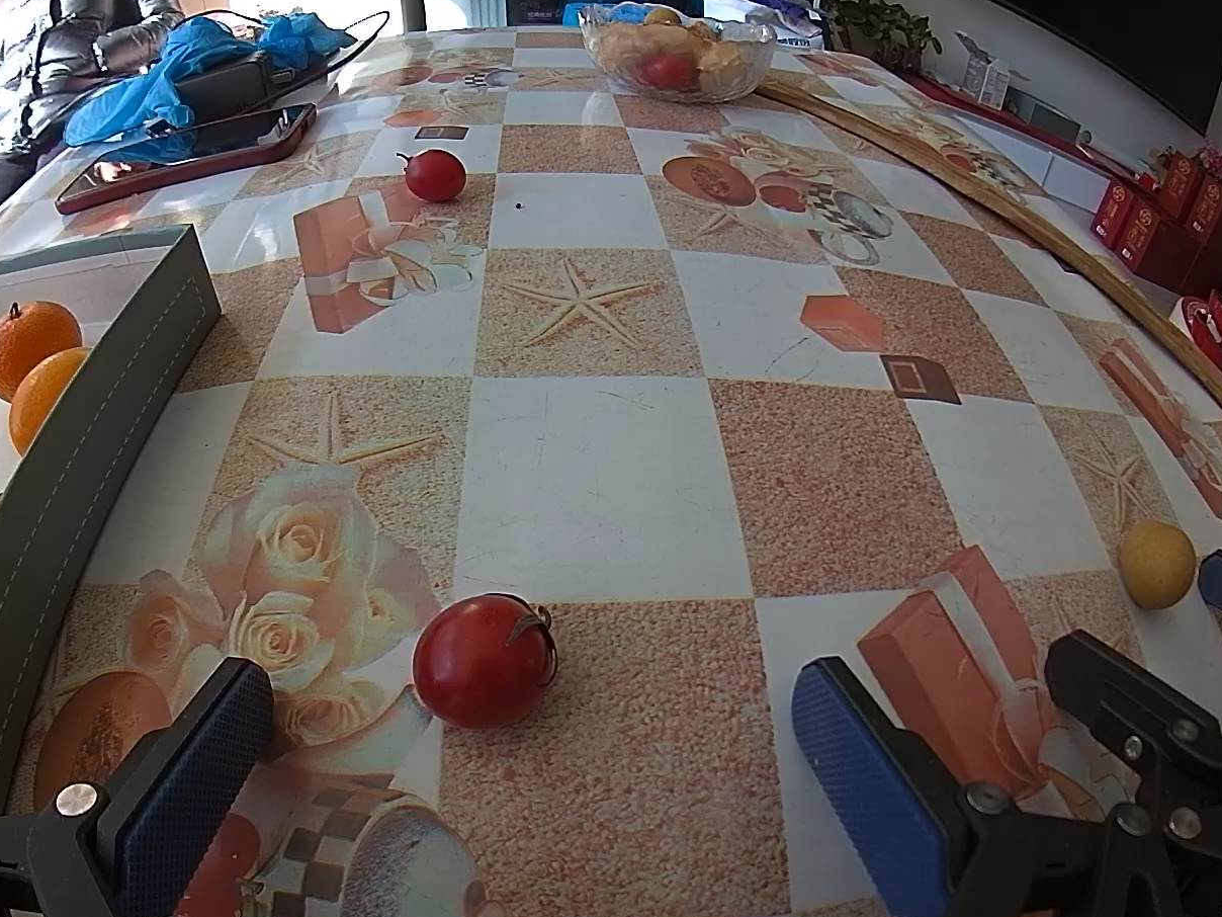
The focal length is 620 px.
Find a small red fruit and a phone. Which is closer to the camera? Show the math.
Small red fruit: at (487, 659), depth ≈ 9.8 cm
Phone: at (268, 134), depth ≈ 28.3 cm
Comparison: 9.8 < 28.3
Closer: small red fruit
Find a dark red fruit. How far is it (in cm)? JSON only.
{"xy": [436, 175], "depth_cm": 21.4}
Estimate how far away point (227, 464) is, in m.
0.147
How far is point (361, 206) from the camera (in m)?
0.226
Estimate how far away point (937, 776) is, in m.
0.065
